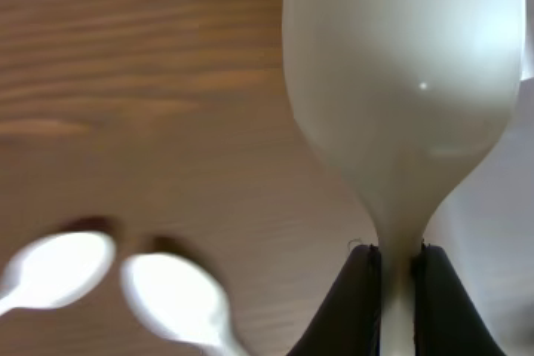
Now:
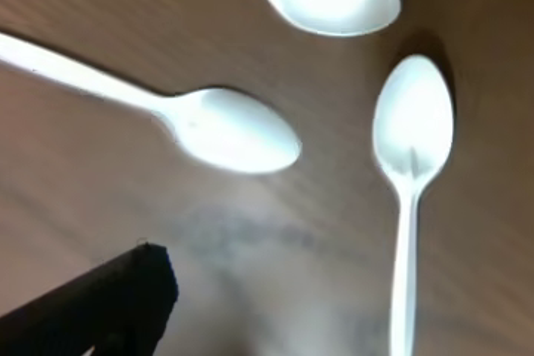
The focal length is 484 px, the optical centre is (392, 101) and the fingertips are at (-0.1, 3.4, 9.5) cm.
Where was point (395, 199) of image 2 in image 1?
[206, 353]
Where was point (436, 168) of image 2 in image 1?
[221, 315]
